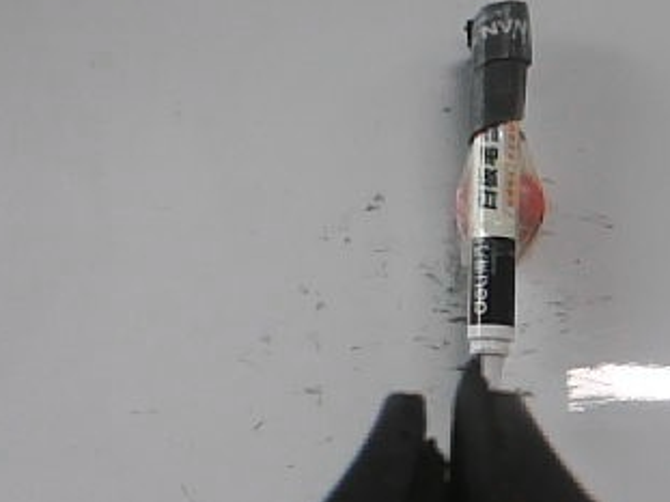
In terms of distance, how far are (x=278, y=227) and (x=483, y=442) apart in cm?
26.1

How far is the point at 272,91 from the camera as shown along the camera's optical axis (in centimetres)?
37.5

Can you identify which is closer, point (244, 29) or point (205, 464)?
point (205, 464)

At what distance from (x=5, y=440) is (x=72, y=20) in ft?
0.483

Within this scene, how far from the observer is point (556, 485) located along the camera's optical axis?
97 mm

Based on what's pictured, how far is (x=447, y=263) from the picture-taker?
35.4 centimetres

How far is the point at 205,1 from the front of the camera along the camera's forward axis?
1.262 feet

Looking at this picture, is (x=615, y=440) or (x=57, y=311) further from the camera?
(x=57, y=311)

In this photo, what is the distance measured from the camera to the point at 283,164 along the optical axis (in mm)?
369

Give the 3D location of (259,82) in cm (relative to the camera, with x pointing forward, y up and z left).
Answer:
(37.6, 5.9, 2.6)

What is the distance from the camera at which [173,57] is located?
1.254ft

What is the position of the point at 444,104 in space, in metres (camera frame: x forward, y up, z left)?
(0.364, 0.051, -0.038)

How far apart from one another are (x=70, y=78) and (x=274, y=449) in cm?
14.9

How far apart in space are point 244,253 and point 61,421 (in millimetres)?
80

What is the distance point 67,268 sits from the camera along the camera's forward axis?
373 mm

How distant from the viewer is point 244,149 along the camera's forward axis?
372mm

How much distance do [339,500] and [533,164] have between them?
26.6 centimetres

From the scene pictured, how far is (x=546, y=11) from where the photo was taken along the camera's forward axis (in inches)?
14.37

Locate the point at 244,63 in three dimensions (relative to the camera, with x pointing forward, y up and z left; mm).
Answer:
(378, 66, 32)

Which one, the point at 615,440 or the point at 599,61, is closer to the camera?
the point at 615,440

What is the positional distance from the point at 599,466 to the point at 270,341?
0.380 ft
